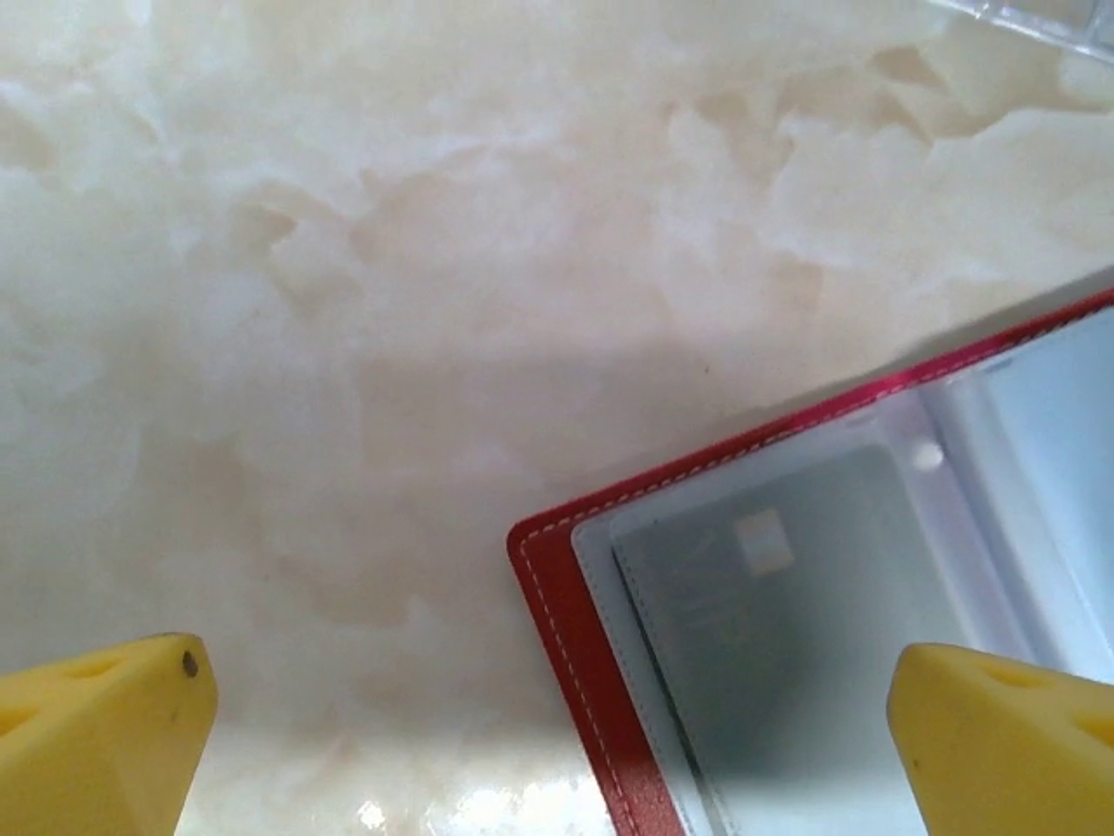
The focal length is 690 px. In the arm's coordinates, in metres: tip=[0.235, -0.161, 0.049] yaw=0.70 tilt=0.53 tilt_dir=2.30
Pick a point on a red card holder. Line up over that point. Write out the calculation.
Red card holder: at (540, 544)
Where the gripper would land: (553, 616)
Error right in the picture ≈ -0.003 m
Error up in the picture ≈ 0.014 m
Picture right, in the arm's axes = (cos(yaw), sin(yaw)) = (cos(0.70), sin(0.70)) = (0.765, 0.644)
Picture up, in the arm's axes = (-sin(yaw), cos(yaw)) = (-0.644, 0.765)
Move = error right · picture right + error up · picture up = -0.003 · (0.765, 0.644) + 0.014 · (-0.644, 0.765) = (-0.011, 0.009) m
Goal = tip + move = (0.235, -0.161) + (-0.011, 0.009) = (0.224, -0.152) m
Distance to move = √((-0.011)² + 0.009²) = 0.014 m
Lined up before moving (within 0.02 m)? 0.014 < 0.02, so yes
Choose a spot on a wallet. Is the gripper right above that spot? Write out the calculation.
Wallet: at (728, 601)
Where the gripper would land: (553, 616)
Error right in the picture ≈ 0.034 m
Error up in the picture ≈ 0.004 m
Picture right, in the arm's axes = (cos(yaw), sin(yaw)) = (cos(0.70), sin(0.70)) = (0.765, 0.644)
Picture up, in the arm's axes = (-sin(yaw), cos(yaw)) = (-0.644, 0.765)
Move = error right · picture right + error up · picture up = 0.034 · (0.765, 0.644) + 0.004 · (-0.644, 0.765) = (0.023, 0.025) m
Goal = tip + move = (0.235, -0.161) + (0.023, 0.025) = (0.258, -0.136) m
Distance to move = √(0.023² + 0.025²) = 0.034 m
Lined up (within 0.02 m)? 0.034 ≥ 0.02, so no
